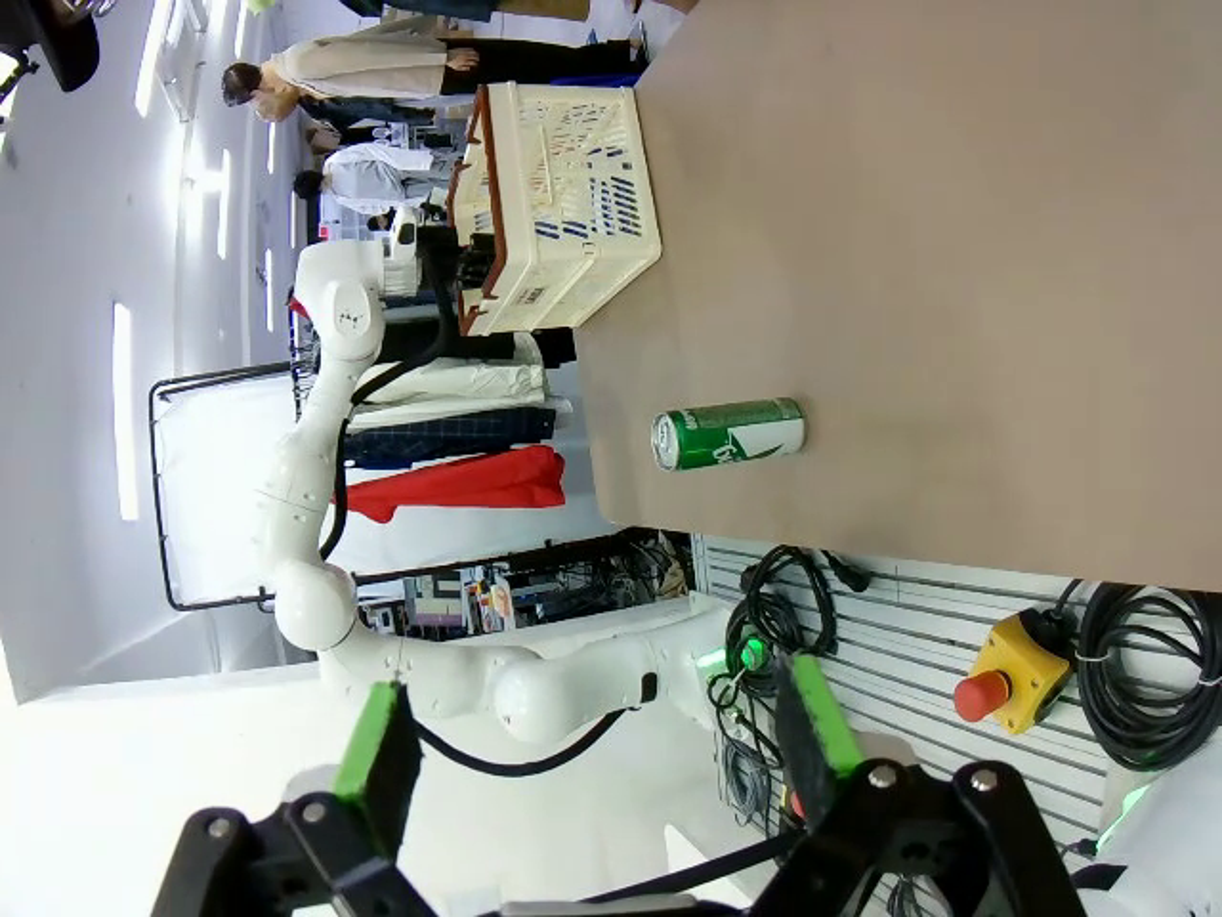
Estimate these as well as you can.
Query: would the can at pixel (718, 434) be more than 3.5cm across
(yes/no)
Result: Yes
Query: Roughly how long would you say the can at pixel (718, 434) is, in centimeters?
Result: 13.9cm
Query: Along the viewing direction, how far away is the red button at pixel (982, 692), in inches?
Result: 18.7in
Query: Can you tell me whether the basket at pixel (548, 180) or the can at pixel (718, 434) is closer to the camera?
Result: The can
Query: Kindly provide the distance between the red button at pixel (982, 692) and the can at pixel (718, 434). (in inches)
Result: 12.2in
